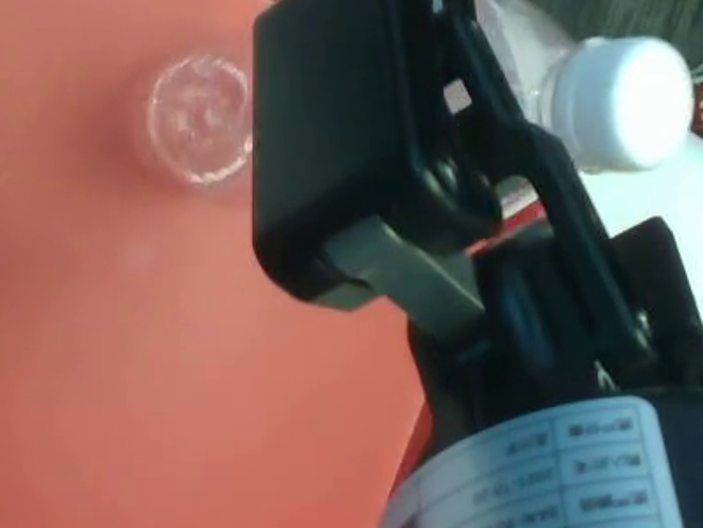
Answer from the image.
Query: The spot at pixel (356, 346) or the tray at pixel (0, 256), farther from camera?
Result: The spot at pixel (356, 346).
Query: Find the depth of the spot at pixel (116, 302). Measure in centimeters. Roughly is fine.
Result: 43 centimetres.
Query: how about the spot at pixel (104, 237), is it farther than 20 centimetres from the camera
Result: Yes.
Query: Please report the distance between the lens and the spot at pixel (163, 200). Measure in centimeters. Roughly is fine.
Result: 44 centimetres.
